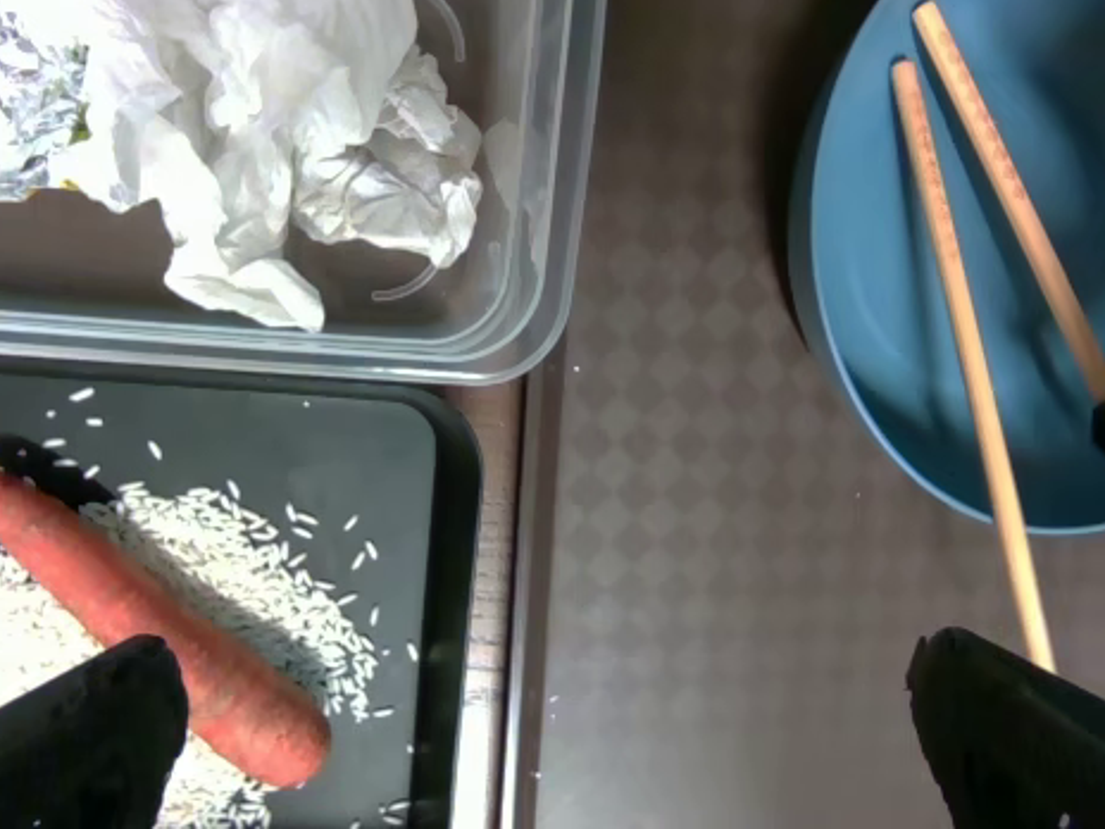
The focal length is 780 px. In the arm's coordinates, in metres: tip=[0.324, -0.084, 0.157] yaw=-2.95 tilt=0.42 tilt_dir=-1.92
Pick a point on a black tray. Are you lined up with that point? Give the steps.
Black tray: pixel (341, 446)
Going straight down, the gripper lands at: (425, 456)
Offset right in the picture ~ -0.027 m
Offset up in the picture ~ 0.003 m
Picture right, in the arm's axes = (cos(yaw), sin(yaw)) = (cos(-2.95), sin(-2.95)) = (-0.982, -0.190)
Picture up, in the arm's axes = (-sin(yaw), cos(yaw)) = (0.190, -0.982)
Move = offset right * picture right + offset up * picture up = -0.027 * (-0.982, -0.190) + 0.003 * (0.190, -0.982) = (0.027, 0.002) m
Goal = tip + move = (0.324, -0.084) + (0.027, 0.002) = (0.351, -0.082) m
Length of the move = sqrt(0.027**2 + 0.002**2) = 0.027 m
Lined up (within 0.02 m)? 0.027 >= 0.02, so no
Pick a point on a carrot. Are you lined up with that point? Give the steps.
Carrot: pixel (258, 720)
Going straight down, the gripper lands at: (425, 456)
Offset right in the picture ~ -0.051 m
Offset up in the picture ~ -0.074 m
Picture right, in the arm's axes = (cos(yaw), sin(yaw)) = (cos(-2.95), sin(-2.95)) = (-0.982, -0.190)
Picture up, in the arm's axes = (-sin(yaw), cos(yaw)) = (0.190, -0.982)
Move = offset right * picture right + offset up * picture up = -0.051 * (-0.982, -0.190) + (-0.074) * (0.190, -0.982) = (0.036, 0.082) m
Goal = tip + move = (0.324, -0.084) + (0.036, 0.082) = (0.360, -0.002) m
Length of the move = sqrt(0.036**2 + 0.082**2) = 0.090 m
Lined up (within 0.02 m)? 0.090 >= 0.02, so no
